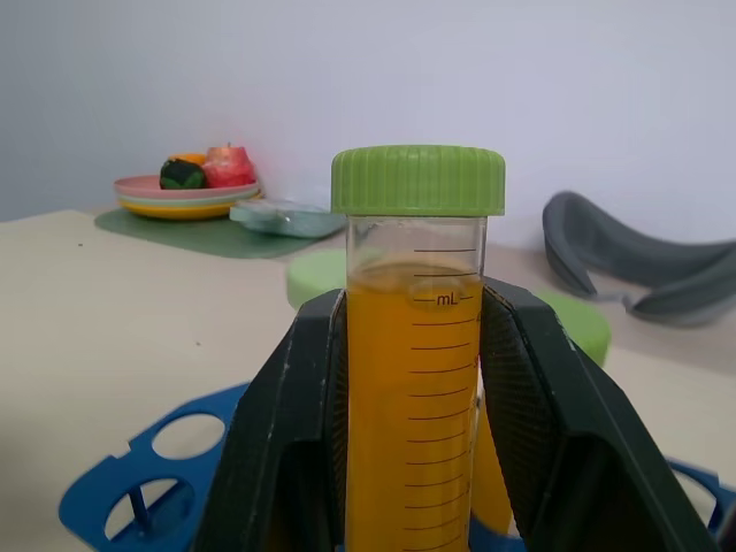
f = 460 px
**what is distance of the point at x=550, y=206 to the camera**
The depth of the point at x=550, y=206 is 447 mm.

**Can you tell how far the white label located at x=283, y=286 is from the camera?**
I can't find the white label in this picture.

**How far is the point at x=531, y=419 from where the picture was taken?**
Looking through the camera, the point at x=531, y=419 is about 65 mm away.

